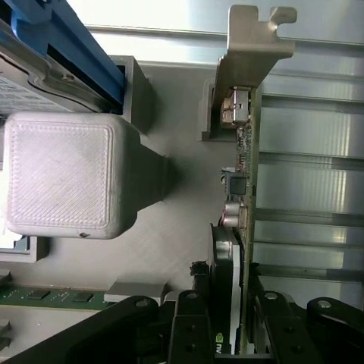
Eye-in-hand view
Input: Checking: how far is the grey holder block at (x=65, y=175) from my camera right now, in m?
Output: 0.066 meters
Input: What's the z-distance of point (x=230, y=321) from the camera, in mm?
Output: 124 millimeters
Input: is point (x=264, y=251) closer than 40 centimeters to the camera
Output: yes
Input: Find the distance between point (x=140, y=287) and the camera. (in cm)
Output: 20.0 centimeters
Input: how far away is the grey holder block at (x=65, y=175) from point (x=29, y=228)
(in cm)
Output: 1.4 centimeters
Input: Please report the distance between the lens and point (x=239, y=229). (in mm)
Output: 137 millimeters
